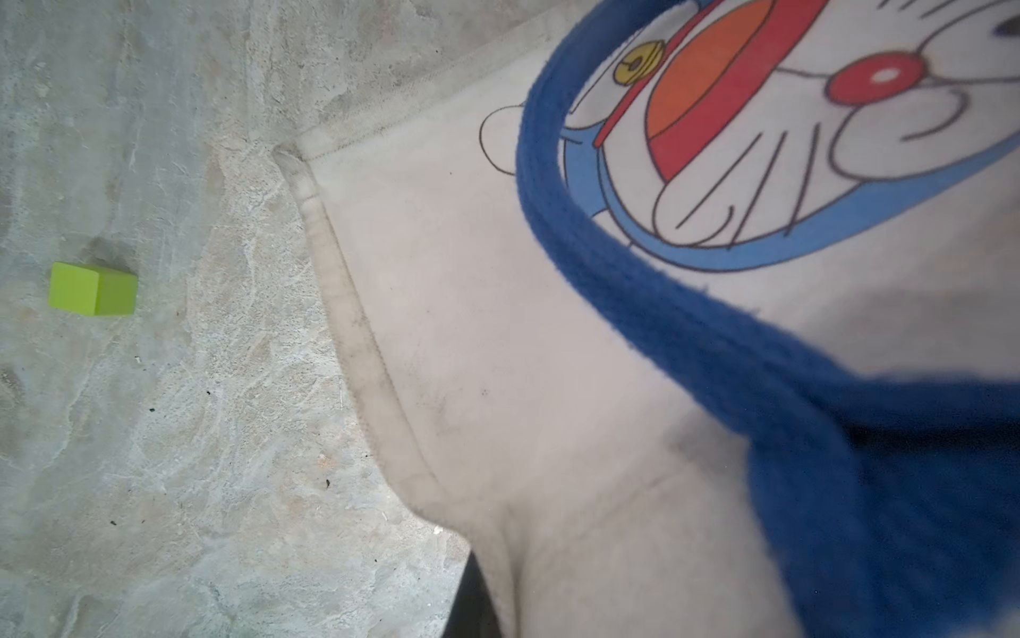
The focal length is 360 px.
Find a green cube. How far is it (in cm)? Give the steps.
Position in the image: (94, 288)
Endpoints: (90, 316), (95, 265)
Size in the image = √((95 − 90)² + (316 − 265)²) = 51 px
True size ≈ 3.3 cm
Depth = focal length × true size / size in the image = 360 × 3.3 / 51 = 23.3 cm
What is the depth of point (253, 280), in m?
0.275
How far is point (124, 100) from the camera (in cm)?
25.6
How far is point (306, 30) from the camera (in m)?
0.259
